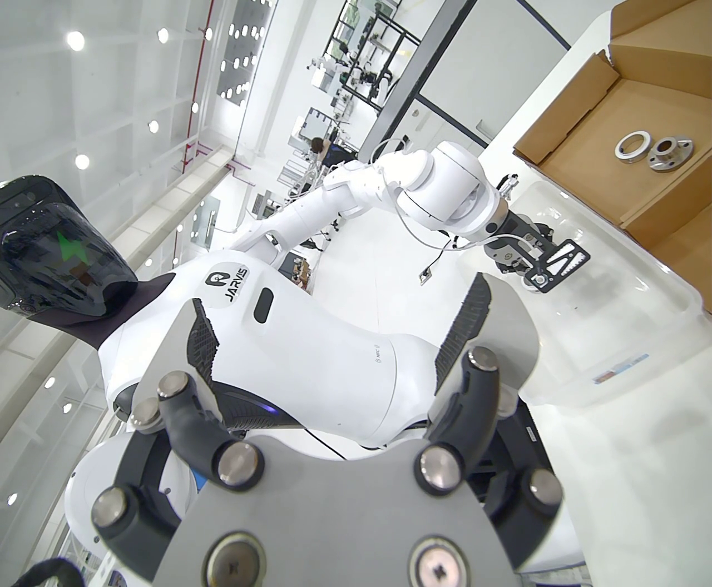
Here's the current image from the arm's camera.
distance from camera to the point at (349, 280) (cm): 348.1
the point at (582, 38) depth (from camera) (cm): 54.1
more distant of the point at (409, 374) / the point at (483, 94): point at (483, 94)
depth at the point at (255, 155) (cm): 465.1
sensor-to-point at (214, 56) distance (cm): 398.8
